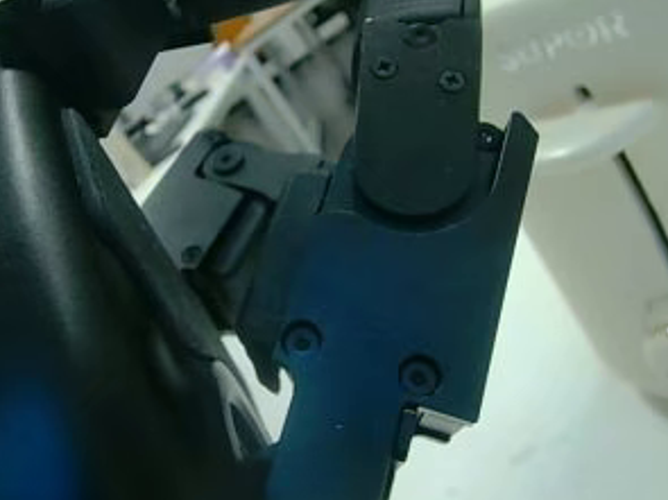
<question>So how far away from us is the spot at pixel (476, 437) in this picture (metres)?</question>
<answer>Its depth is about 0.298 m.</answer>
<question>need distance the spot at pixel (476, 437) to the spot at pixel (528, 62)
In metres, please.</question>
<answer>Around 0.172 m.</answer>
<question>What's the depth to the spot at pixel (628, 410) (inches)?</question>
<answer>Looks like 10.5 in.</answer>
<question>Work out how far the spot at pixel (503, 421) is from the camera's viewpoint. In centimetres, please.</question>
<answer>Close to 29.7 cm.</answer>
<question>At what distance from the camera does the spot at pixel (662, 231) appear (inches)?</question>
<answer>Looks like 7.8 in.</answer>
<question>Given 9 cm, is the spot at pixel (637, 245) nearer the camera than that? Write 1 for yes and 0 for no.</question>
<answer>0</answer>
